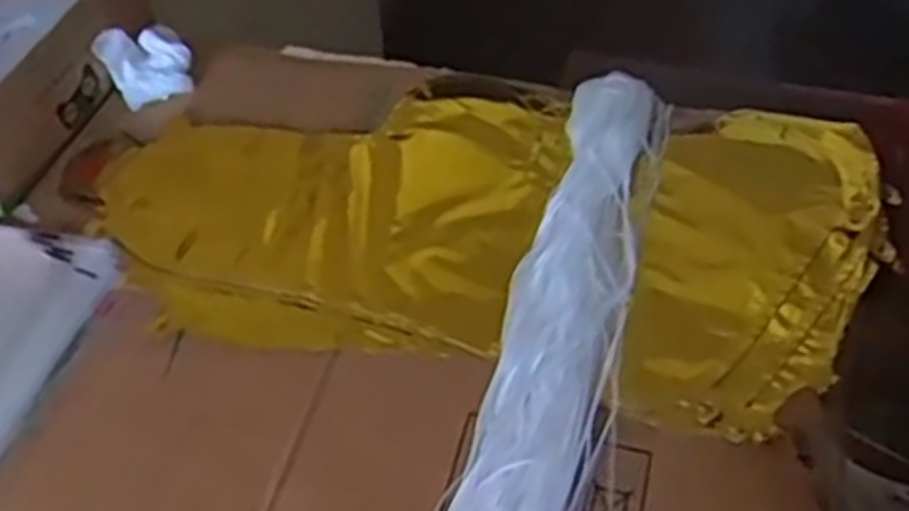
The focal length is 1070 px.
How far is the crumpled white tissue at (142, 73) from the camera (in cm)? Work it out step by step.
Edge pixels: (91, 52), (192, 53)
Physical span ≈ 6.3 cm
Span in pixels = √((192 − 91)² + (53 − 52)²) = 101 px
Distance from the camera = focal length × physical span ÷ span in pixels = 1070 × 6.3 ÷ 101 = 66.7 cm
